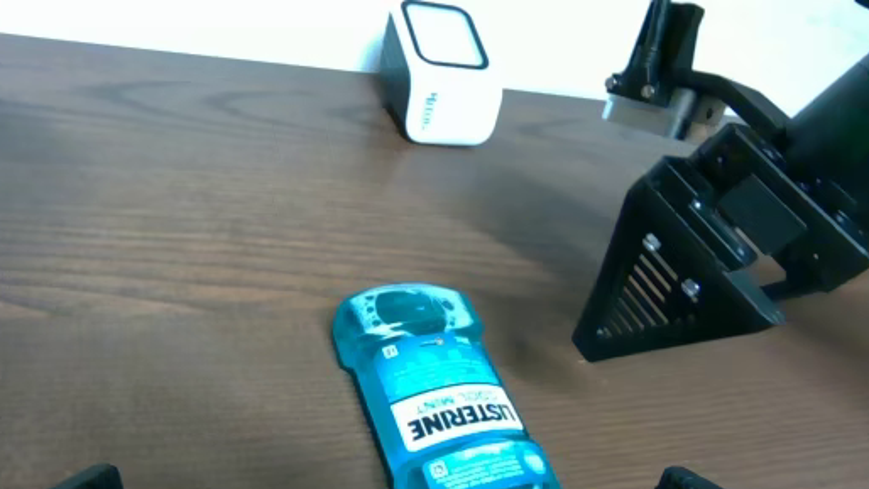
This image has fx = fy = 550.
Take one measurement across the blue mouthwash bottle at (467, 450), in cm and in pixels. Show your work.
True size ≈ 6.2 cm
Edge pixels: (393, 487), (520, 424)
Size in the image = √((520 - 393)² + (487 - 424)²) = 142 px
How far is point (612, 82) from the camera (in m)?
0.247
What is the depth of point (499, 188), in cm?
46.4
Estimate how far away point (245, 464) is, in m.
0.239
